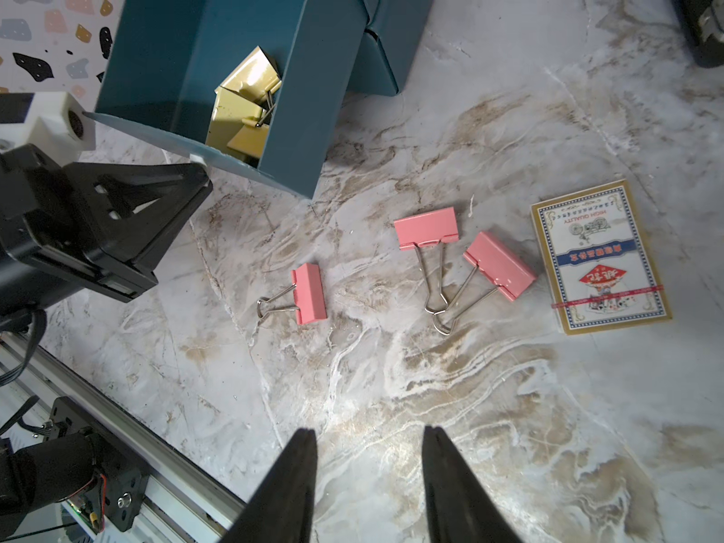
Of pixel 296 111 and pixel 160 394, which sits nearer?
pixel 296 111

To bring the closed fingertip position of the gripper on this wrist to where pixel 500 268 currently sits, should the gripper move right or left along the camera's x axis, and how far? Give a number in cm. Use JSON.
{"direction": "right", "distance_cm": 10.1}

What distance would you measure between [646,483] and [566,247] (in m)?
0.147

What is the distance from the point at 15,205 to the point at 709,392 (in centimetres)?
40.8

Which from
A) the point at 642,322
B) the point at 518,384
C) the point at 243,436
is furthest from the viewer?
the point at 243,436

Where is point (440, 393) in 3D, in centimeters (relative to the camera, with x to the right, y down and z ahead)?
(6.3, 9.1, 24.3)

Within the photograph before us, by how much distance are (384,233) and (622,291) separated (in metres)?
0.177

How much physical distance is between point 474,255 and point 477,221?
2.9 centimetres

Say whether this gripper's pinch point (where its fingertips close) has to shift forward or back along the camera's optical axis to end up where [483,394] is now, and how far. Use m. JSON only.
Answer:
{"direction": "forward", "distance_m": 0.135}

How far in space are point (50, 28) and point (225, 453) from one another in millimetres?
659

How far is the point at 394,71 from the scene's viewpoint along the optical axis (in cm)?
26.3

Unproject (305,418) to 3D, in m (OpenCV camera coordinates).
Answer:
(-0.052, 0.128, 0.287)

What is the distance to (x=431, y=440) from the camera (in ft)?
0.288

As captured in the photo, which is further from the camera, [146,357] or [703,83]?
[146,357]

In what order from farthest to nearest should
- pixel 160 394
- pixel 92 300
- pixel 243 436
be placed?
pixel 92 300
pixel 160 394
pixel 243 436

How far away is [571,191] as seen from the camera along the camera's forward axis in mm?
225

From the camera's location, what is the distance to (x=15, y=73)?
18.59 inches

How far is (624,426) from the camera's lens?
196 millimetres

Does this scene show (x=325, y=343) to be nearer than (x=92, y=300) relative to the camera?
Yes

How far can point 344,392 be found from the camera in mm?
275

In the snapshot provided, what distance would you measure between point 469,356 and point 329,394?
13.0 centimetres

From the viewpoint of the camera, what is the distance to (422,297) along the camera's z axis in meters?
0.258

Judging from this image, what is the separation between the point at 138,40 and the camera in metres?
0.253

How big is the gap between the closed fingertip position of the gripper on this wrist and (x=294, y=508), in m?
0.030

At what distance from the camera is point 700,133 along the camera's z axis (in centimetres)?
19.8

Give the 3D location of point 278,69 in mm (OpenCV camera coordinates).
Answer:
(-66, -151, 245)

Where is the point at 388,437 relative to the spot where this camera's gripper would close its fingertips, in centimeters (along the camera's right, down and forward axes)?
(1.9, 8.0, 16.0)
